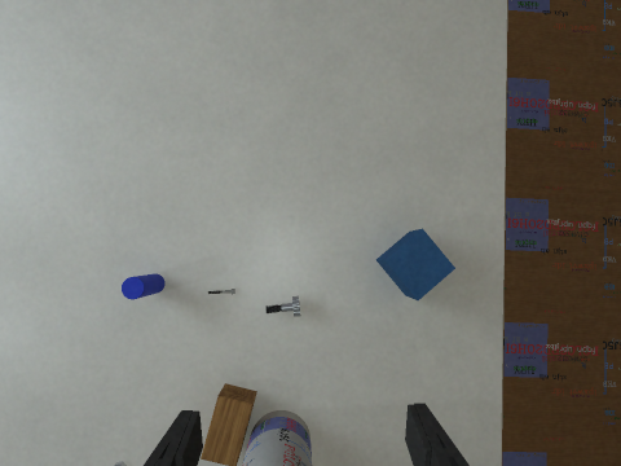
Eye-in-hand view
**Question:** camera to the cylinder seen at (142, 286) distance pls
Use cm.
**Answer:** Roughly 32.4 centimetres

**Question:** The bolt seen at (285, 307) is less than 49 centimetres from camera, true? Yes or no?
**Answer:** Yes

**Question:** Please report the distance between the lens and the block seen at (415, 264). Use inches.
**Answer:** Roughly 13.2 inches

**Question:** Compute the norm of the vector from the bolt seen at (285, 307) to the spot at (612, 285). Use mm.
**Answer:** Roughly 1256 millimetres

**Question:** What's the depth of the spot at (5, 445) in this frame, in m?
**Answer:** Roughly 0.361 metres

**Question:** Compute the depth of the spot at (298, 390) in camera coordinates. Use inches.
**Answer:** Roughly 14.5 inches

